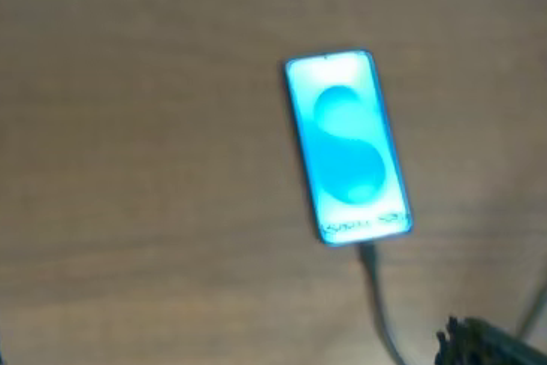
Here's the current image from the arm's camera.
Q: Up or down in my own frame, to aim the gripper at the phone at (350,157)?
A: down
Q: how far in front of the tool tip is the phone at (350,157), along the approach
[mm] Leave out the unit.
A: 292
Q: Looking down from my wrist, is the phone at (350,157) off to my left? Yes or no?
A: No
